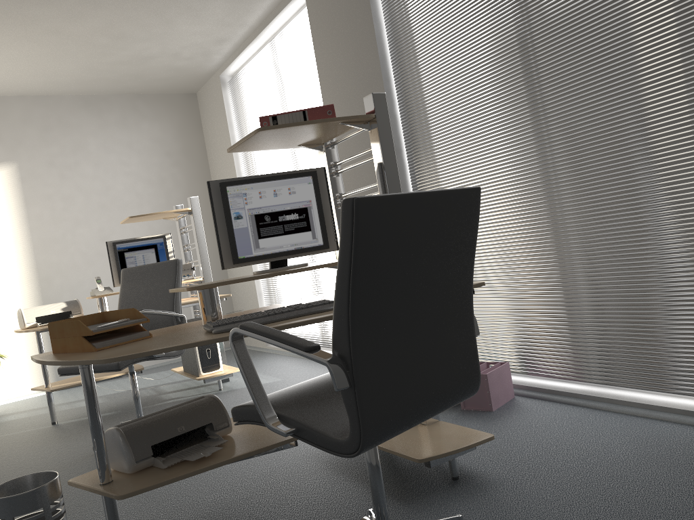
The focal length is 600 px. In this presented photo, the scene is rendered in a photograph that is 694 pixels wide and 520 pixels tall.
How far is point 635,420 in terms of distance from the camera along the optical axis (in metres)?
2.58

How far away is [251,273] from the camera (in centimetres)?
637

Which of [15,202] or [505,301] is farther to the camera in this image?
[15,202]

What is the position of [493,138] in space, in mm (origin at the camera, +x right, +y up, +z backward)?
(787, 656, -3240)

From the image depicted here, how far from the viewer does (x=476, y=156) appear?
3356 millimetres

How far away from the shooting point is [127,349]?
194 cm

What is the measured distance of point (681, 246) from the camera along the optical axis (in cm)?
245

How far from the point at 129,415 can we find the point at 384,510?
3.18 m

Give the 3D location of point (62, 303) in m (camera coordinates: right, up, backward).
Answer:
(-2.24, -0.34, -4.73)

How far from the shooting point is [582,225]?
9.30 feet

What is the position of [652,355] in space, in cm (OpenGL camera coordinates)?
(134, -42, -263)

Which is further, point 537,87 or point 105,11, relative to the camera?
point 105,11

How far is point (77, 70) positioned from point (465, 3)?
3.97 metres

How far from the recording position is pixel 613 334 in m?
2.78

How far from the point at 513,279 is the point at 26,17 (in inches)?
154

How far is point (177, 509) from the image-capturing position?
8.04 feet

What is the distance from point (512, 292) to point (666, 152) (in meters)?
1.12

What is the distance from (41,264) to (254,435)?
15.2 ft

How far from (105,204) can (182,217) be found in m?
1.57

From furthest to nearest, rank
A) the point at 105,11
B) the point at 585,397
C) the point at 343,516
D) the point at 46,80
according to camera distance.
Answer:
the point at 46,80 → the point at 105,11 → the point at 585,397 → the point at 343,516

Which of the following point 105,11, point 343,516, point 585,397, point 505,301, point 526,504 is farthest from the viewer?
point 105,11

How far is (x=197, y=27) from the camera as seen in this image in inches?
201

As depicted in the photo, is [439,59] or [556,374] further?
[439,59]
